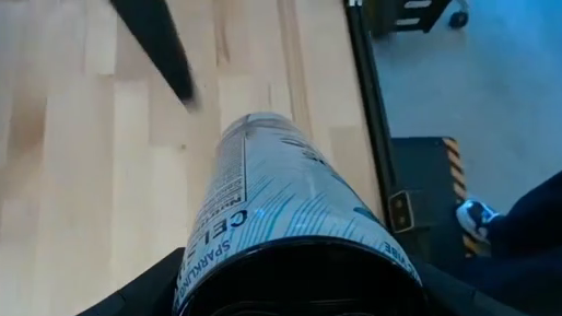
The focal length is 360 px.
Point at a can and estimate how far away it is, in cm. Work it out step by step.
Position in the image: (303, 315)
Endpoints: (185, 253), (404, 253)
Apparent size = 404 - 185 = 219 px
Real size ~ 5.1 cm
Distance from the camera = focal length * real size / apparent size = 360 * 5.1 / 219 = 8.4 cm
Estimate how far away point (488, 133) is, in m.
1.347
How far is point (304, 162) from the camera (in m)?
0.116
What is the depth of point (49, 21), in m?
0.513
